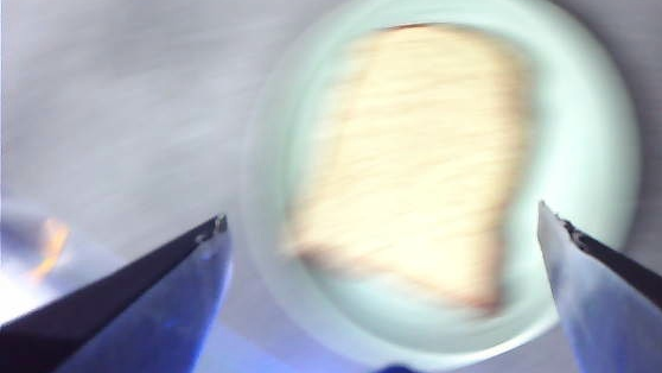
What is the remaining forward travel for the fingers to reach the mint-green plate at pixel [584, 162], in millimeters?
About 117 millimeters

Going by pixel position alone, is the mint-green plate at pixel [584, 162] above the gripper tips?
Yes

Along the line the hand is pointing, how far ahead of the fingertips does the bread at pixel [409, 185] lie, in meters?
About 0.13 meters

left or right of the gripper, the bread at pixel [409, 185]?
Right

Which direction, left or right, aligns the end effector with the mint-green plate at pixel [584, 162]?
Right

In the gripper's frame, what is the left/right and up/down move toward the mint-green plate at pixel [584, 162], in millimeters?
94 millimeters right, 36 millimeters down

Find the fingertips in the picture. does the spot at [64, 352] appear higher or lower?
Lower

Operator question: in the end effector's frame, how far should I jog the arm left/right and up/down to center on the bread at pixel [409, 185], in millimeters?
11 millimeters right, 54 millimeters down

